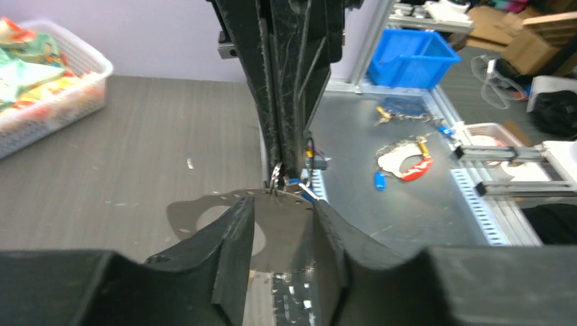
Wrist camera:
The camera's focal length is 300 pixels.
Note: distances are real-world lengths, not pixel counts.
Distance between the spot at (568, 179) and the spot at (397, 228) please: 19.5 inches
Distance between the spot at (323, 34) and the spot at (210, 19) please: 25.3 inches
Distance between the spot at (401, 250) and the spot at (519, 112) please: 104.1 inches
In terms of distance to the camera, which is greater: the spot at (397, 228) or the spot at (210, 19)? the spot at (210, 19)
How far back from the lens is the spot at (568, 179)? 29.1 inches
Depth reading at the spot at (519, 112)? 98.6 inches
